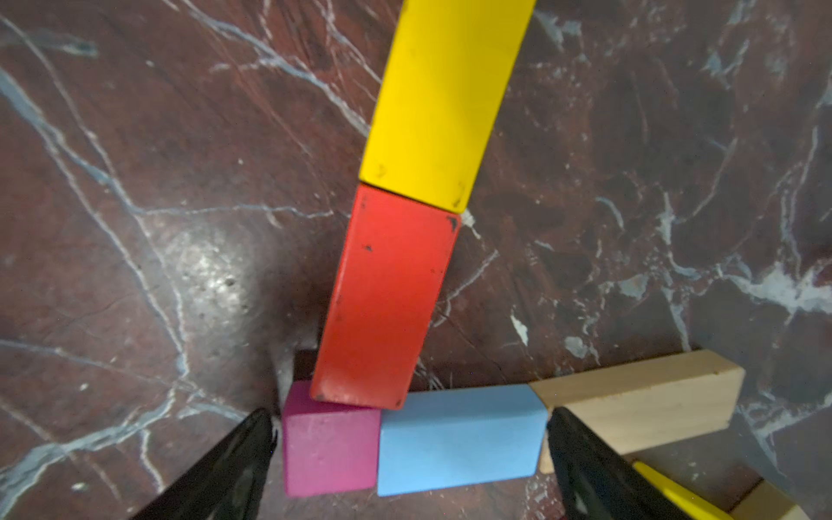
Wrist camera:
Sanity check: how long is the red block seen at column 387, row 297 really?
[A] 26.7 centimetres [B] 6.0 centimetres [C] 12.7 centimetres
=> B
How wide should I open the fingers to get around the red block seen at column 387, row 297?
[A] 2.9 centimetres [B] 1.6 centimetres [C] 5.4 centimetres [D] 0.8 centimetres
=> A
Distance between the yellow bar seen at column 441, row 99 and the plain-wood bar seen at column 639, row 401 please
[A] 4.7 centimetres [B] 7.7 centimetres [C] 21.0 centimetres [D] 12.7 centimetres
=> D
